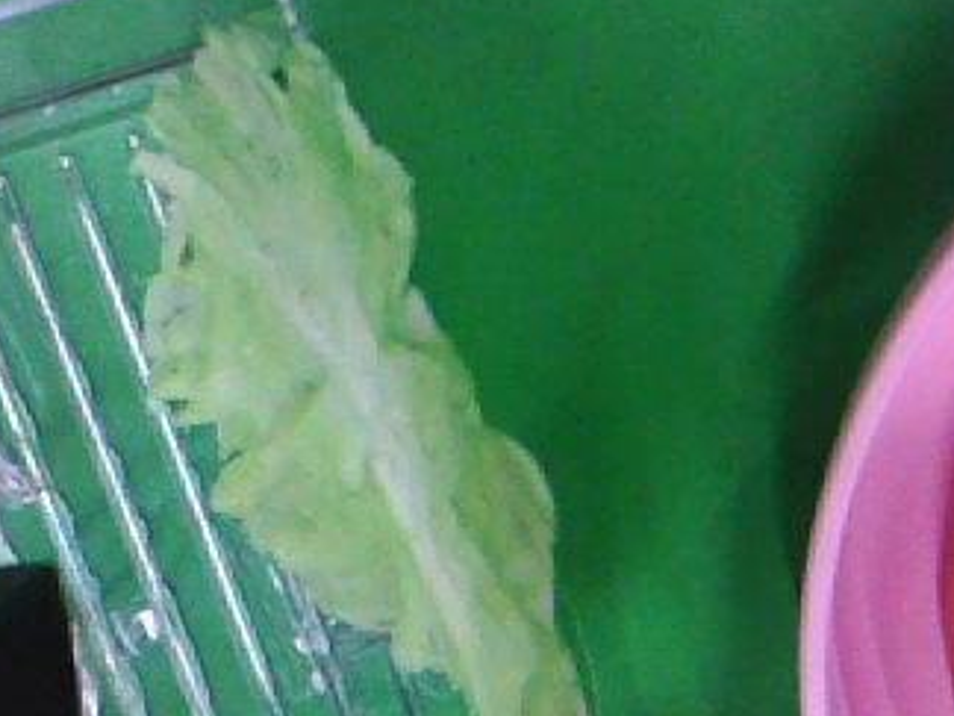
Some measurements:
<question>With 3 centimeters more along my pointing direction, would I still be short of the lettuce?</question>
<answer>Yes.</answer>
<question>Which vertical way does the arm shift, in its camera's picture, to aim straight at the lettuce?</question>
<answer>Up.</answer>
<question>Which way to the lettuce from the tool tip, left or right?</question>
<answer>Left.</answer>
